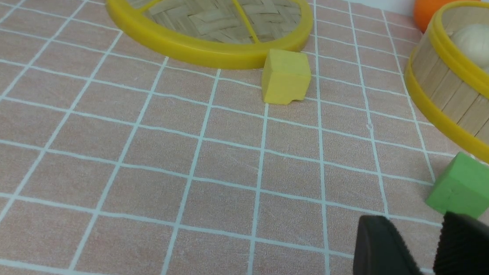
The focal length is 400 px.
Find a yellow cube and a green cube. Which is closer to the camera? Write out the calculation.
Yellow cube: at (286, 75), depth ≈ 33.7 cm
Green cube: at (465, 186), depth ≈ 28.8 cm
Depths: 28.8 < 33.7
Closer: green cube
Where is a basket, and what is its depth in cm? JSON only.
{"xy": [479, 112], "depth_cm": 35.2}
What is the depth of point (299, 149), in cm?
32.7
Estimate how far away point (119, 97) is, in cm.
31.9
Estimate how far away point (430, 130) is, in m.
0.386
